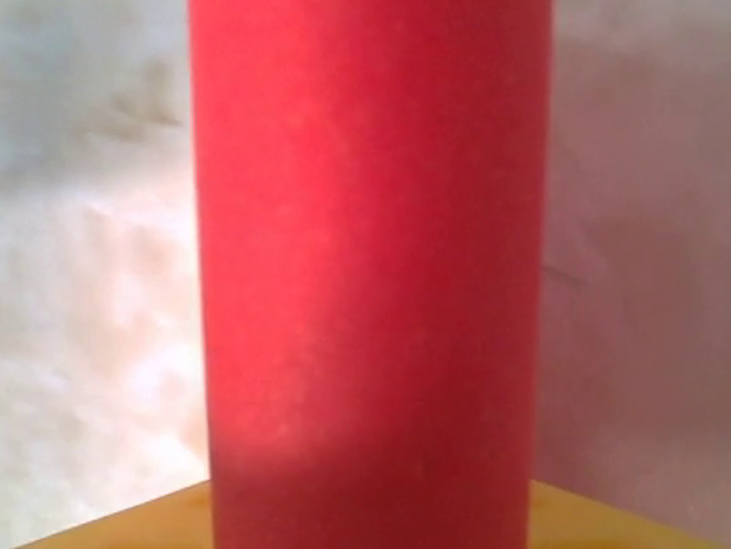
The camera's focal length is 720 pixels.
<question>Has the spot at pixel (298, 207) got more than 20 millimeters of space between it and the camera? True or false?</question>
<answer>True</answer>
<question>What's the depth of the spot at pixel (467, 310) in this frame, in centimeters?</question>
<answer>Roughly 5.0 centimeters.</answer>
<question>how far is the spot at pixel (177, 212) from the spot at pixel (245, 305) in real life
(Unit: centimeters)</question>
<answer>My estimate is 19.4 centimeters.</answer>
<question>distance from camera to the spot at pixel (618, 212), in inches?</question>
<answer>It's 5.3 inches away.</answer>
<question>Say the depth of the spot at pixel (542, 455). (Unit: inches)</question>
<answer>Roughly 5.9 inches.</answer>
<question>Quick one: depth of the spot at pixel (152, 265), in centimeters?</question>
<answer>24.8 centimeters from the camera.</answer>
